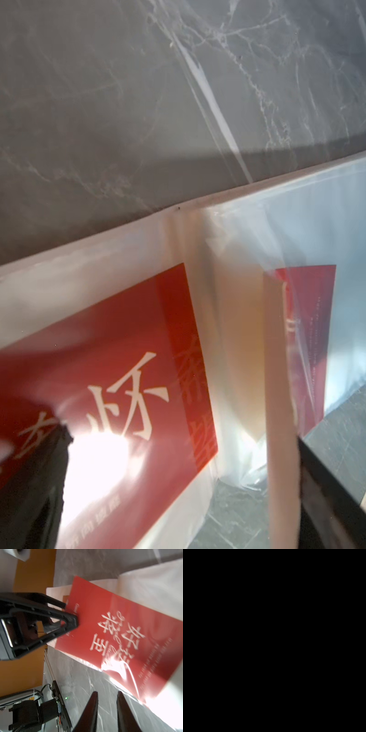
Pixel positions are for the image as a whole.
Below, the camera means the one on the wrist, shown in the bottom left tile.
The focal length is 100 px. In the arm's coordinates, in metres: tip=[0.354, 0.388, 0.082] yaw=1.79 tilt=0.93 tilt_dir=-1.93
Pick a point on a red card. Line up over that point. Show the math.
Red card: at (121, 636)
Where the gripper would land: (133, 683)
Gap right in the picture: about -0.013 m
Gap up in the picture: about 0.052 m
Picture right, in the arm's axes = (cos(yaw), sin(yaw)) = (cos(1.79), sin(1.79)) = (-0.217, 0.976)
Picture up, in the arm's axes = (-sin(yaw), cos(yaw)) = (-0.976, -0.217)
Move = gap right * picture right + gap up * picture up = -0.013 * (-0.217, 0.976) + 0.052 * (-0.976, -0.217) = (-0.048, -0.024) m
Goal = tip + move = (0.354, 0.388) + (-0.048, -0.024) = (0.306, 0.364) m
Distance to move = sqrt((-0.048)^2 + (-0.024)^2) = 0.054 m
Lined up already (within 0.02 m)? 0.054 >= 0.02, so no
